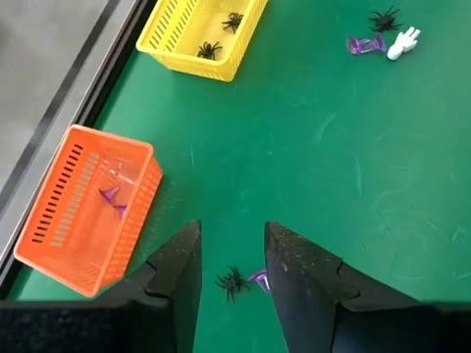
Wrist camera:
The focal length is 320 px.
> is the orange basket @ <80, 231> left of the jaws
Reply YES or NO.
YES.
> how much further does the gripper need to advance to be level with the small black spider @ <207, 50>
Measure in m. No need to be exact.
About 0.32 m.
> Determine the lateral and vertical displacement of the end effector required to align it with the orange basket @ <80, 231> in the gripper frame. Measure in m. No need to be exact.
0.16 m to the left and 0.13 m down.
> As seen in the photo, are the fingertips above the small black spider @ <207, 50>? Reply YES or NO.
NO.
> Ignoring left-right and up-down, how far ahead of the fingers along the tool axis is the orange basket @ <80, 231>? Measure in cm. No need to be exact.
About 23 cm.
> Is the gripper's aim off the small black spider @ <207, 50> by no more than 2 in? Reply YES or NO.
NO.
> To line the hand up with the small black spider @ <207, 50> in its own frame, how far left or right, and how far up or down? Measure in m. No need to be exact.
0.01 m to the left and 0.07 m up.
